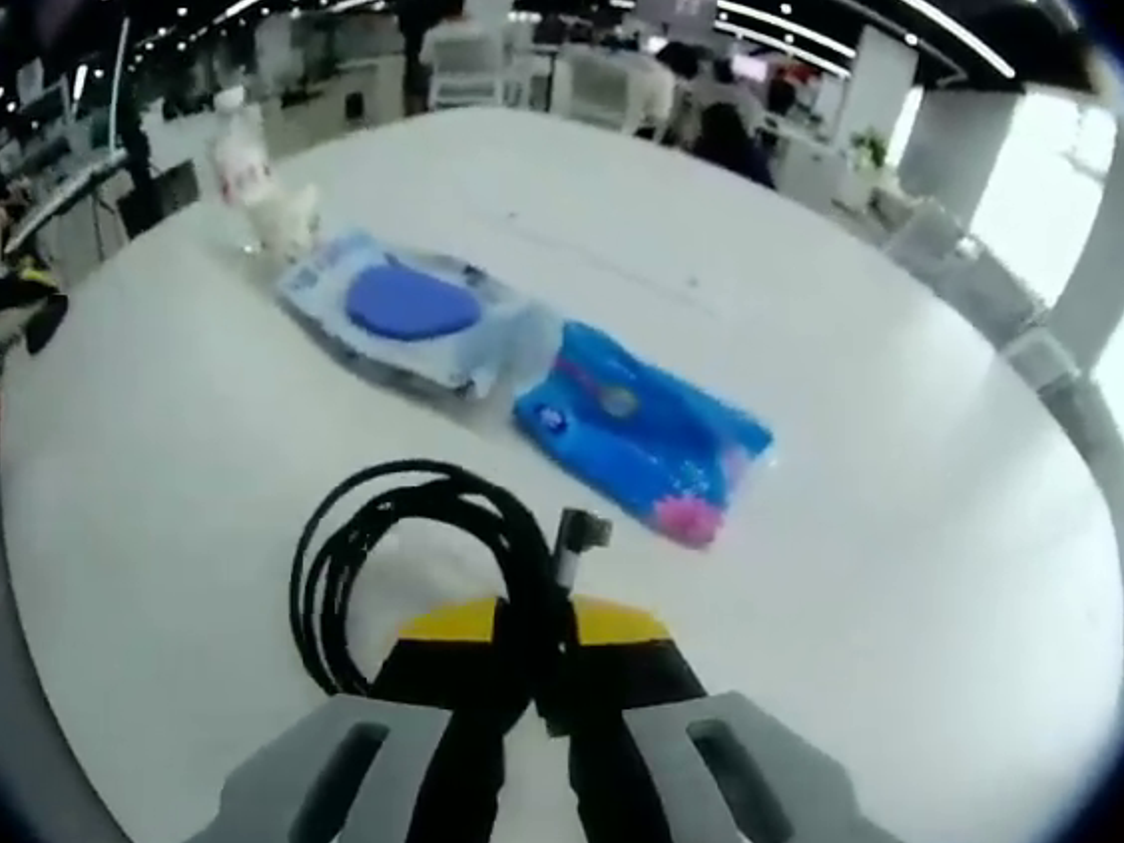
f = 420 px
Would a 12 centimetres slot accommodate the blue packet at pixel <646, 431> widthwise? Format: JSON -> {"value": true}
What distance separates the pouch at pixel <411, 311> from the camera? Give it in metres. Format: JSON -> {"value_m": 0.28}
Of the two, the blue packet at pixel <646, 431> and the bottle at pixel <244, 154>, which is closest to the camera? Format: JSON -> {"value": "blue packet"}
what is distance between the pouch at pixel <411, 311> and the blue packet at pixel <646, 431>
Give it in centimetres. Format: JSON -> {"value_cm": 17}
